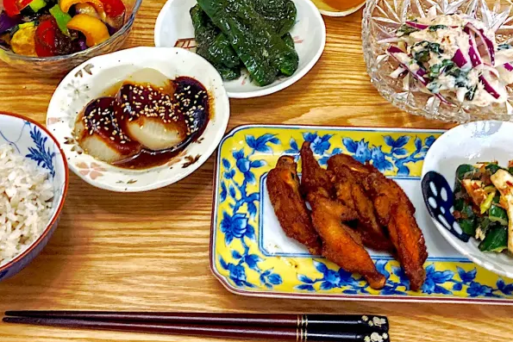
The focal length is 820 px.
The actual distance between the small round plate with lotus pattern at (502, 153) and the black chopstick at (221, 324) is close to 22 cm.
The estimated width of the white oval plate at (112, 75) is 12 cm.
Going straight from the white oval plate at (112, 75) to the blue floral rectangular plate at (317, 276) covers 20 cm.
